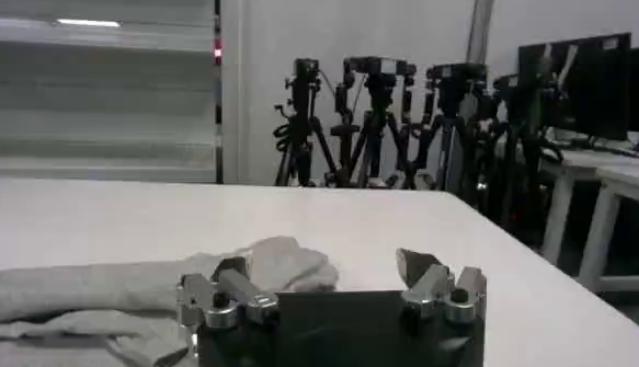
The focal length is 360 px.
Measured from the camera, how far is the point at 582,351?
283mm

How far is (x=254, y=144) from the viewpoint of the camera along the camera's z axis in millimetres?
1585

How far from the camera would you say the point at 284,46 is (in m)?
1.541

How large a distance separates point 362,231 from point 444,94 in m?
0.937

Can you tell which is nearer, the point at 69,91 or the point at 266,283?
the point at 266,283

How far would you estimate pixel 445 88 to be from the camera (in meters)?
1.267

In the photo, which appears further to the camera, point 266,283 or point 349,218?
point 349,218

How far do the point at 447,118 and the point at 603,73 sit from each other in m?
0.551

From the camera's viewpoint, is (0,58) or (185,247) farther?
(0,58)

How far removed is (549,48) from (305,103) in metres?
1.137

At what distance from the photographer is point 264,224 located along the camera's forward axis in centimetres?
51.5

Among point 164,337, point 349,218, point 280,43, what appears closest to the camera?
point 164,337

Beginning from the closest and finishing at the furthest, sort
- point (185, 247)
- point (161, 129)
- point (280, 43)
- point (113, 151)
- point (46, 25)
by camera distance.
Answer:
point (185, 247)
point (46, 25)
point (113, 151)
point (161, 129)
point (280, 43)

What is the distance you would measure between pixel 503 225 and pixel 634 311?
2.184 feet

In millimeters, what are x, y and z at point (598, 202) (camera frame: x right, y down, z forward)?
(840, 56, 1077)

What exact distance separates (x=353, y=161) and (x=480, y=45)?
3.082ft

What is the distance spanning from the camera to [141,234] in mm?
459

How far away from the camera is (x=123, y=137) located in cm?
134.3

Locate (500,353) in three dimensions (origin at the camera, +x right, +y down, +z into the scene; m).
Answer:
(0.139, 0.131, 0.276)

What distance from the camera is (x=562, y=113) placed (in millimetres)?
1457

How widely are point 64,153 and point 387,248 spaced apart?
1143mm

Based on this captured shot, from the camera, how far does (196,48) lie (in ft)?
3.269

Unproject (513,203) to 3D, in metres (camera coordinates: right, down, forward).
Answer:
(0.683, 0.069, 1.269)
